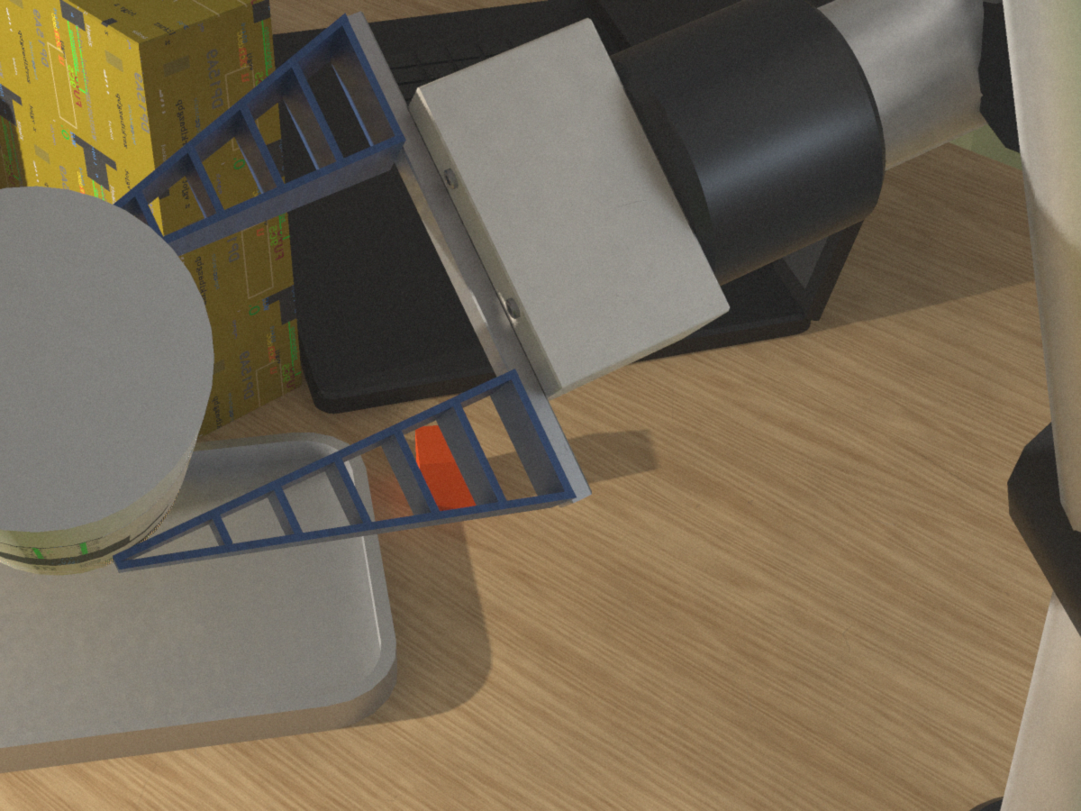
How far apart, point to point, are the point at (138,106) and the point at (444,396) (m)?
0.205
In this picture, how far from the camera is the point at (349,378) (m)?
0.865
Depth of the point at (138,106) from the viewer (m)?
0.747
